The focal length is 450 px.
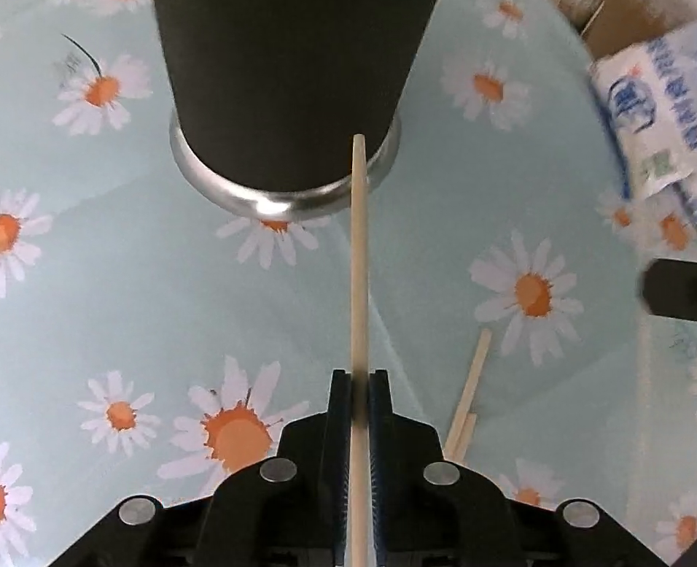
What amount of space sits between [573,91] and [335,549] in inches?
12.35

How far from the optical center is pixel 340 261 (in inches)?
8.14

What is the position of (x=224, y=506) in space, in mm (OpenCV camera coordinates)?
(-22, 39, 70)

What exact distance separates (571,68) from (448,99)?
12.0 centimetres

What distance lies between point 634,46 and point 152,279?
0.329 meters

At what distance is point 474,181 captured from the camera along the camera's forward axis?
0.231 meters

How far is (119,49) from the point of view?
227 millimetres

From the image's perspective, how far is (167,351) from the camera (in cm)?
18.3

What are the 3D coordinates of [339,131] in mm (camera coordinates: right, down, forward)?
(-4, -58, 167)

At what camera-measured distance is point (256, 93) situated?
137 mm

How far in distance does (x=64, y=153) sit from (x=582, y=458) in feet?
1.035

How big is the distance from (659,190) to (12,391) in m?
0.393

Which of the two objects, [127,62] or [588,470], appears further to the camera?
[127,62]

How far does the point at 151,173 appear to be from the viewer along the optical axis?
0.206 metres

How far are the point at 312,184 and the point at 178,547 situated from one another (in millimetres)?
162

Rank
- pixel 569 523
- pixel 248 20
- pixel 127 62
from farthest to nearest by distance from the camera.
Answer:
1. pixel 127 62
2. pixel 248 20
3. pixel 569 523

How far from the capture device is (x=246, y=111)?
5.79 inches

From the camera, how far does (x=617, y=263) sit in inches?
9.08

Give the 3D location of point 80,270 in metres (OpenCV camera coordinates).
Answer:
(-0.127, -0.006, 0.187)

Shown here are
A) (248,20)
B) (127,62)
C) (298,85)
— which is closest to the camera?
(248,20)

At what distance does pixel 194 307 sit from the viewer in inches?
7.51

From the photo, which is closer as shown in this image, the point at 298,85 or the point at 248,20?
the point at 248,20

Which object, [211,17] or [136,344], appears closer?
[211,17]
